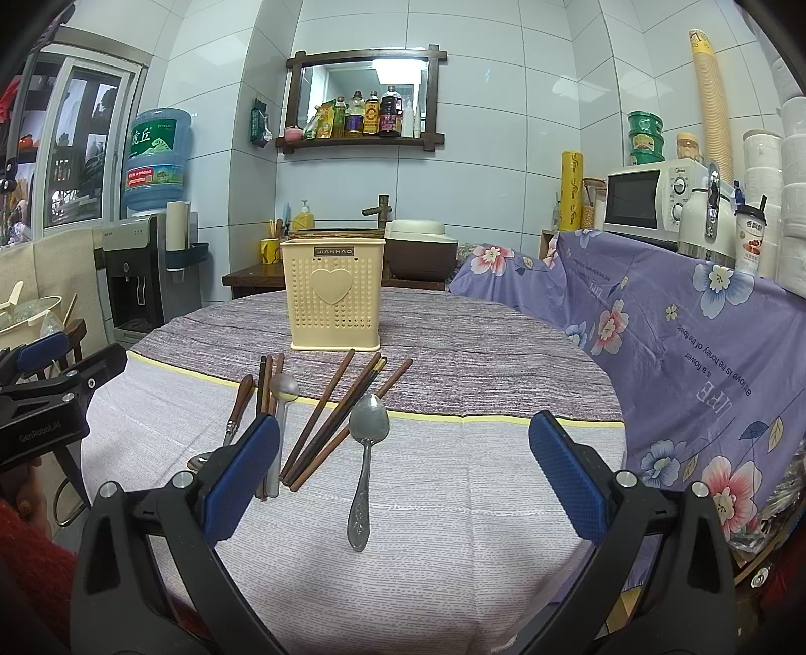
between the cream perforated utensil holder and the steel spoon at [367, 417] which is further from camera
the cream perforated utensil holder
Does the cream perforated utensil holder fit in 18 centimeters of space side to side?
yep
